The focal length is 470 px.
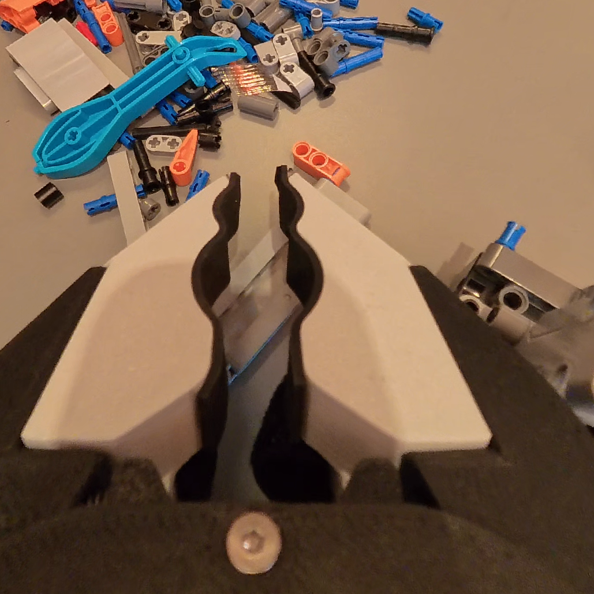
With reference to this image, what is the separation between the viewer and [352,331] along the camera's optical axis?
0.08m

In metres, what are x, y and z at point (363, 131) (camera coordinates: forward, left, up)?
(0.180, -0.026, 0.068)

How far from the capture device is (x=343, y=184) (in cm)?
17.5

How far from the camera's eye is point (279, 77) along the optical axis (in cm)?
18.1

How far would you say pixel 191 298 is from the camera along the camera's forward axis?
8.6cm

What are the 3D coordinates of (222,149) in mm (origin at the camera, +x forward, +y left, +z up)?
(180, 31, 62)

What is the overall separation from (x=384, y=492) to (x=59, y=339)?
5.5 centimetres

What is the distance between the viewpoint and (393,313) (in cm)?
8.7

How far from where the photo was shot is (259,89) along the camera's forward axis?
7.02 inches

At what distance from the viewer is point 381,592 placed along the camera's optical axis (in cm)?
5.2

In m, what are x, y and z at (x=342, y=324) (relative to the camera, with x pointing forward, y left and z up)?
(0.084, -0.007, -0.004)

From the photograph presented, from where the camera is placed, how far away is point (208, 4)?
19.0cm

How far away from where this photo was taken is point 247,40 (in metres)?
0.19
